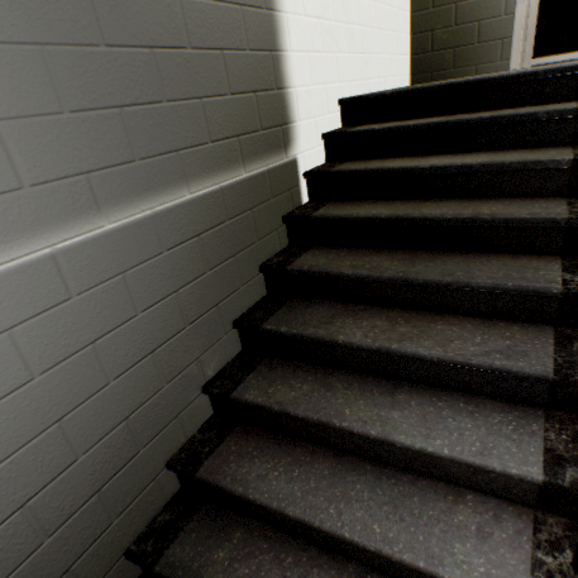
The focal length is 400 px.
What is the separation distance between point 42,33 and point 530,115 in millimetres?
2077

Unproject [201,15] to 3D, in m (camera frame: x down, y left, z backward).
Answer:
(-1.06, 0.34, -1.68)

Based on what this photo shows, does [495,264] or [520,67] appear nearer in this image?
[495,264]

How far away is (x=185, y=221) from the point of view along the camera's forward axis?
65.8 inches

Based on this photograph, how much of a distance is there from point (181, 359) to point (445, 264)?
4.04ft

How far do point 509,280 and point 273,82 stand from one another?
4.86 ft

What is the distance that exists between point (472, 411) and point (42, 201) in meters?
1.56

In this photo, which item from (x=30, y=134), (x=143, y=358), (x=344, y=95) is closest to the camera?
(x=30, y=134)

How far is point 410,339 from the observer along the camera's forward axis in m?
1.62

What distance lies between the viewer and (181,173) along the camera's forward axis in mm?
1638

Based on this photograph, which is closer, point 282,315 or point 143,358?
point 143,358

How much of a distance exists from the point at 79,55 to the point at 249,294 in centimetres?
118

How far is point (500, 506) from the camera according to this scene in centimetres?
127

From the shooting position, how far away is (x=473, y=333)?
1.60 m

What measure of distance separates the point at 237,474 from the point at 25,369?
84cm

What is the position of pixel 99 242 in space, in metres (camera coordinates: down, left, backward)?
(-0.15, 0.62, -1.35)

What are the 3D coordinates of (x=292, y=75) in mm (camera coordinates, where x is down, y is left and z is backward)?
(-1144, -24, -2289)

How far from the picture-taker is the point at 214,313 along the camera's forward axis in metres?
1.87

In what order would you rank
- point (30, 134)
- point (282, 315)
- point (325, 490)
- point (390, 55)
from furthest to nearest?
point (390, 55)
point (282, 315)
point (325, 490)
point (30, 134)

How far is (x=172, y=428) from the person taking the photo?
66.4 inches

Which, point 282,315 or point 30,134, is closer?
point 30,134

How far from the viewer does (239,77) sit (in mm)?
1903

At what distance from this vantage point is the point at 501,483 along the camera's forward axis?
1.27 metres
